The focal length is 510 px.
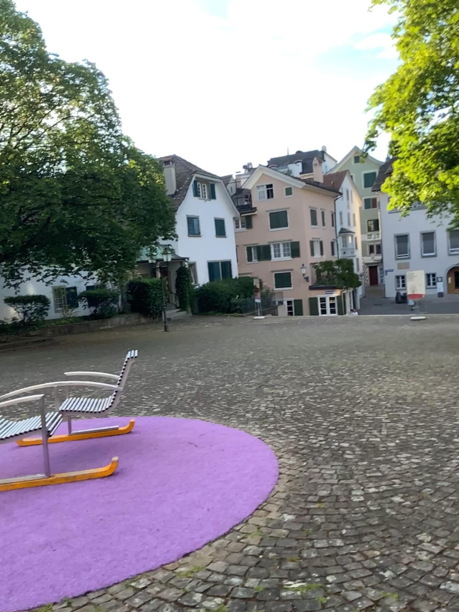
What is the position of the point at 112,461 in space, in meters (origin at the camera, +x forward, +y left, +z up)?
(4.30, 0.98, -1.37)

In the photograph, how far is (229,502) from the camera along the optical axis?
11.0 ft

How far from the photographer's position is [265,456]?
168 inches

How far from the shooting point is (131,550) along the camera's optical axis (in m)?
2.77

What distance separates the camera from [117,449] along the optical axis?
467 cm

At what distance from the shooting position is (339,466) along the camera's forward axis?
3.93m

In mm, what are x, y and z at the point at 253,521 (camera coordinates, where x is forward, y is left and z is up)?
(3078, -151, -1345)

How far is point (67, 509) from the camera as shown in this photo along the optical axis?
339cm

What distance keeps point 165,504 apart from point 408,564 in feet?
5.30

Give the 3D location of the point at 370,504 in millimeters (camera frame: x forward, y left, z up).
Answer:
(3162, -885, -1277)

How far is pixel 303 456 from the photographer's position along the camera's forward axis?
4.25m

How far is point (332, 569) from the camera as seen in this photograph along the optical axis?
2.45 meters

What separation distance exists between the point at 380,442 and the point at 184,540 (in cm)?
222

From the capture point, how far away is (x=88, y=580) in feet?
8.07
